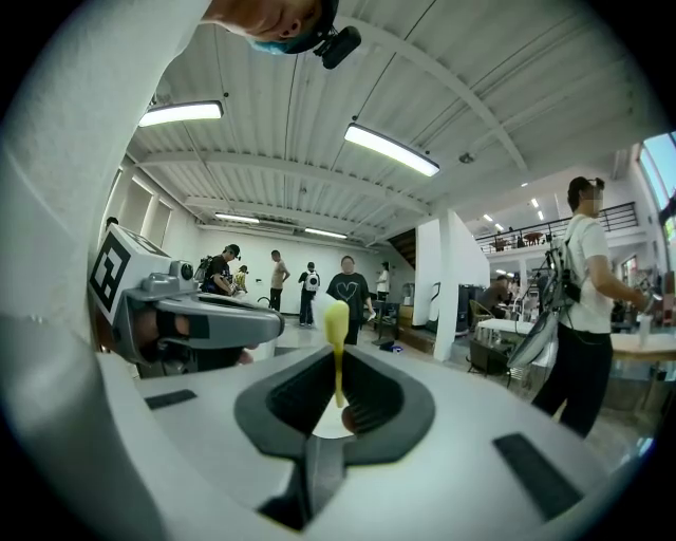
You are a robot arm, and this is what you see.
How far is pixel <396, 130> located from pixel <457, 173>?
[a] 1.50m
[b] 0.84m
b
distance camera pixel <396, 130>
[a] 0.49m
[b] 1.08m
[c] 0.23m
b
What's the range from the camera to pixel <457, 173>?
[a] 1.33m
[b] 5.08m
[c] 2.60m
a
